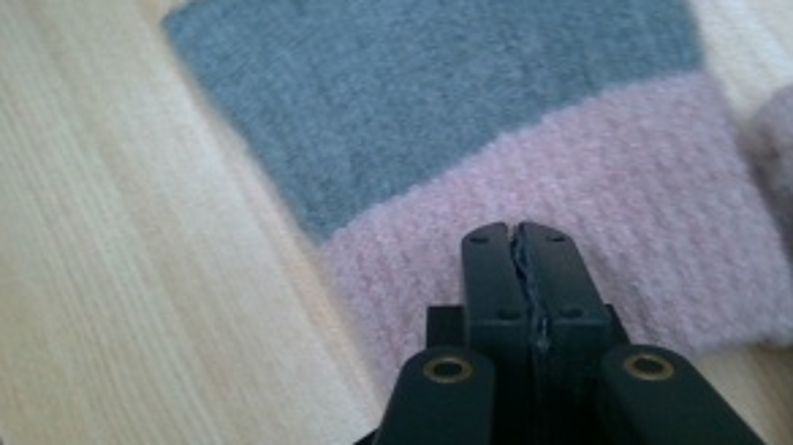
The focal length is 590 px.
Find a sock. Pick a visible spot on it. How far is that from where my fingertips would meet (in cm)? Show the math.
Where the fingertips would meet: pixel (510, 264), depth ≈ 11.2 cm
Sock: pixel (454, 77), depth ≈ 12.4 cm
Forward = object depth - fingertip depth = 12.4 - 11.2 = 1.2 cm
Right of the fingertips ≈ -1.1 cm
Down from the fingertips ≈ -3.9 cm
Total distance = sqrt(forward^2 + right^2 + down^2) = sqrt(1.2^2 + (-1.1)^2 + (-3.9)^2) = 4.2 cm
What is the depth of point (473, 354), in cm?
6.9
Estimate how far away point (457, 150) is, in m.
0.118
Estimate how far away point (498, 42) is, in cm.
12.2
